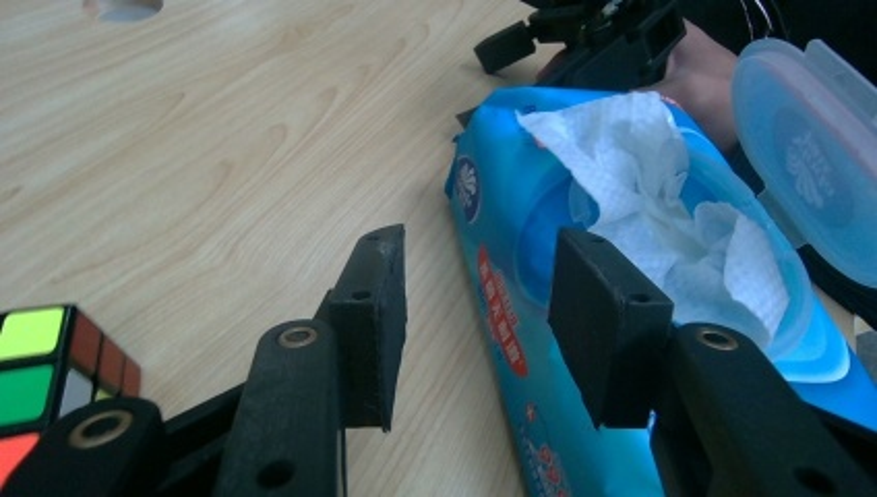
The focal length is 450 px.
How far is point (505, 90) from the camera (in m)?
0.21
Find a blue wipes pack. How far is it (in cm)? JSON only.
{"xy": [598, 160], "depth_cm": 17.7}
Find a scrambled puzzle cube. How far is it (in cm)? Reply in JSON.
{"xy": [69, 367], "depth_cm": 12.6}
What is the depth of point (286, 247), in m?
0.22
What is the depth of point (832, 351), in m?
0.15
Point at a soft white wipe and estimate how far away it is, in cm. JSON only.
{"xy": [702, 253], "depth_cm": 16.5}
